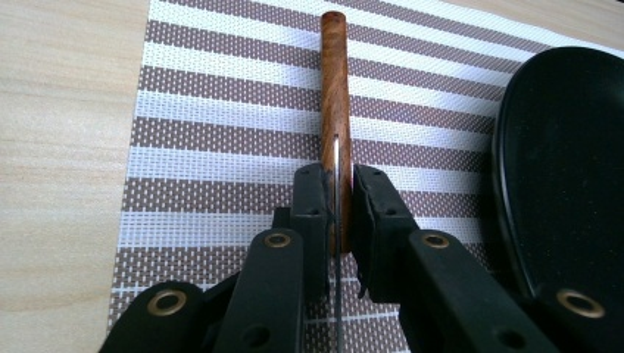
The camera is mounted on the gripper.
Estimate, in the real 3D scene, the distance from the spot at pixel (x=275, y=15) to the knife seen at (x=333, y=88).
A) 0.043 m
B) 0.067 m
Answer: B
Let me know the depth of the knife seen at (x=333, y=88).
A) 0.224 m
B) 0.108 m
Answer: B
Find the depth of the spot at pixel (x=103, y=144).
A) 0.105 m
B) 0.062 m
C) 0.177 m
Answer: A
So is the spot at pixel (x=186, y=113) further from the camera than 0.2 m, would you say?
A) Yes
B) No
Answer: B
Which is farther from the spot the photo was taken from, the spot at pixel (x=128, y=133) or the spot at pixel (x=558, y=156)?
A) the spot at pixel (x=558, y=156)
B) the spot at pixel (x=128, y=133)
Answer: A
How far is the spot at pixel (x=443, y=90) from where the picture was taken?
A) 0.167 m
B) 0.041 m
C) 0.082 m
Answer: A
